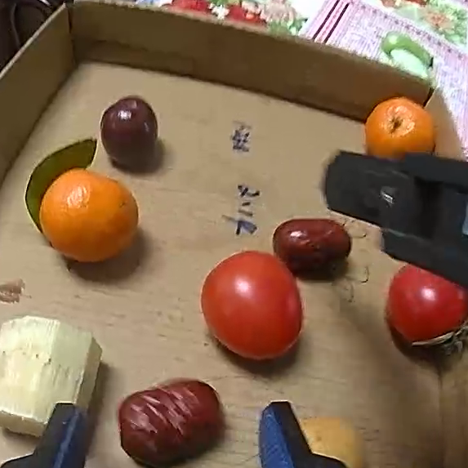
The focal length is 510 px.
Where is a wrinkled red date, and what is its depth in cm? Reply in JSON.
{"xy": [170, 422], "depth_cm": 13.9}
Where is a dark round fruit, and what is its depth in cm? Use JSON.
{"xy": [129, 132], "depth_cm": 20.0}
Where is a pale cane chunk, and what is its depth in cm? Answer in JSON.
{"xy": [39, 376], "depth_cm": 13.3}
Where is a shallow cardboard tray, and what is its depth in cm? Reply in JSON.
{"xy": [238, 37], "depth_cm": 23.5}
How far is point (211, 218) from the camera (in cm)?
20.3
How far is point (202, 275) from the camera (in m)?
0.19
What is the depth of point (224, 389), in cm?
16.4
